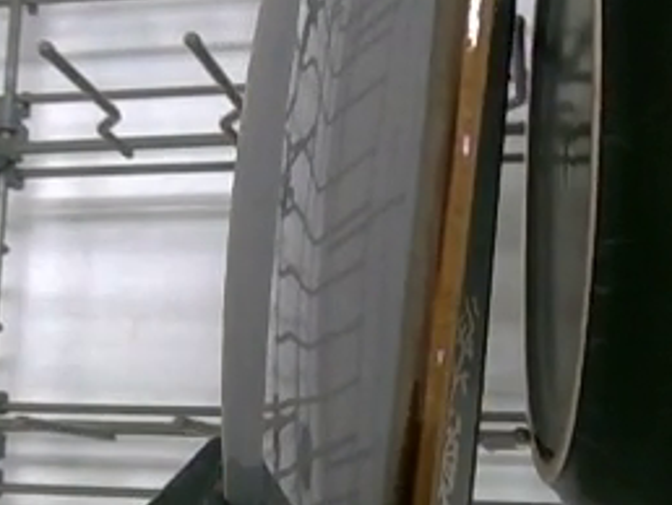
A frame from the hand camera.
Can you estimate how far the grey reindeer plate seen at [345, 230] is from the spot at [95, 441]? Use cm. about 30 cm
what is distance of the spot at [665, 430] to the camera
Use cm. about 12 cm
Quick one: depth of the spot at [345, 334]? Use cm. about 9 cm
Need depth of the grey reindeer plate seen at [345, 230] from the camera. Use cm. about 9 cm
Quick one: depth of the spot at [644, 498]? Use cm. about 13 cm
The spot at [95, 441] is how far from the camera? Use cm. about 37 cm
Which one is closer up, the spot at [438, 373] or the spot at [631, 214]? the spot at [438, 373]
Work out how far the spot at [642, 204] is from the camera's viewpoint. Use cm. about 13 cm
